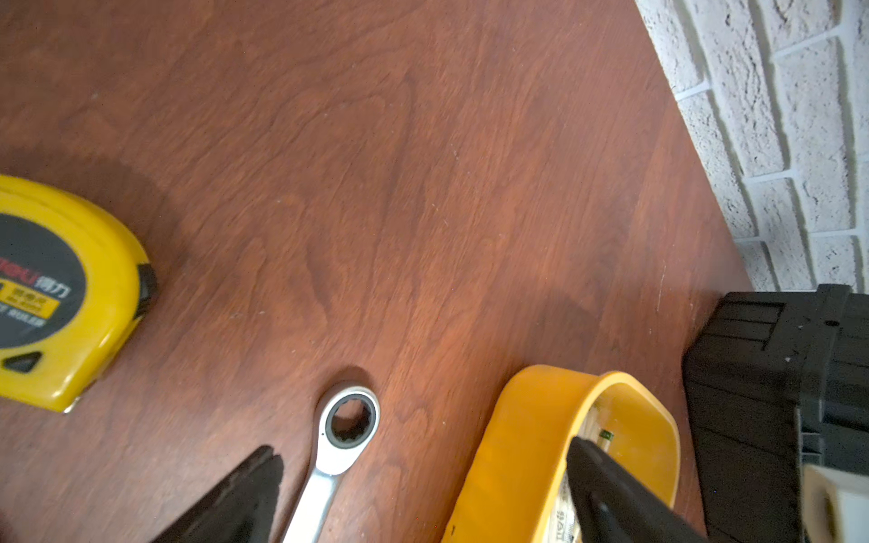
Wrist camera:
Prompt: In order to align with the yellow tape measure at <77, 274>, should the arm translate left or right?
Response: left

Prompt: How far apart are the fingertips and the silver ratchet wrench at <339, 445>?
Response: about 7.3 centimeters

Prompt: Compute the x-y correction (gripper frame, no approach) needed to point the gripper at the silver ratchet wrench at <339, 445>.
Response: left 4.4 centimeters, down 4.8 centimeters

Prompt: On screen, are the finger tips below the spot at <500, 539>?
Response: no

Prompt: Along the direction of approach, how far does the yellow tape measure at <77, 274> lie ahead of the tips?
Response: about 1.7 centimeters

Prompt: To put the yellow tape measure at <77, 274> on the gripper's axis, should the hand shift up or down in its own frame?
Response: up

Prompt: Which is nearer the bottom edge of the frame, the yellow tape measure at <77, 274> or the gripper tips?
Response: the gripper tips

